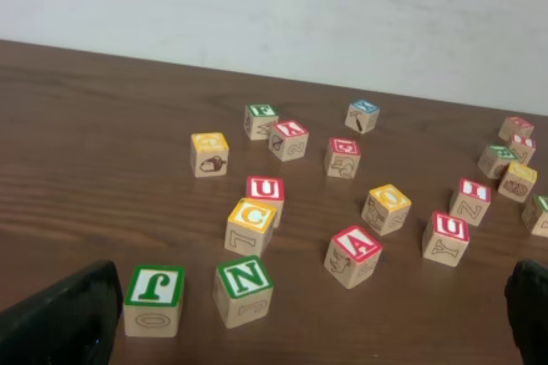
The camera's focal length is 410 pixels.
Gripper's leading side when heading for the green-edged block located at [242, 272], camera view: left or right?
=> left
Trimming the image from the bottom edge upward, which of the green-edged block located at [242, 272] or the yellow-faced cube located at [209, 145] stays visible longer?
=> the yellow-faced cube
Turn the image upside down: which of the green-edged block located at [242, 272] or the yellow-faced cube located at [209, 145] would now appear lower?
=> the yellow-faced cube
